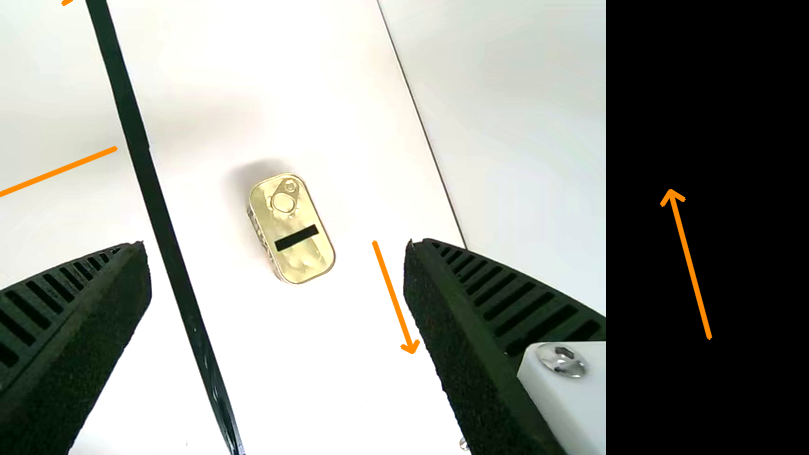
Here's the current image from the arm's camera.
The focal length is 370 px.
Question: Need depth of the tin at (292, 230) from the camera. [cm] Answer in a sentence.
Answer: The tin at (292, 230) lies at roughly 34.1 centimeters from the camera.

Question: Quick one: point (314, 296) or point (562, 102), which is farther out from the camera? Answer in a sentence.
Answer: Of point (562, 102) and point (314, 296), the one farther from the camera is point (314, 296).

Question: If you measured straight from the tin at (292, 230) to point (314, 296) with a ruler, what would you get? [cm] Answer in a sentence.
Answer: Point (314, 296) lies at a distance from the tin at (292, 230) of about 8.3 centimeters.

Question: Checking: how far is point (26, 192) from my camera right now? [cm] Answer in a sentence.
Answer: Point (26, 192) has a depth from the camera of 33.8 centimeters.

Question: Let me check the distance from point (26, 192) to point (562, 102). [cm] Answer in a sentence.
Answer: A straight line from point (26, 192) to point (562, 102) would be 46.4 centimeters long.

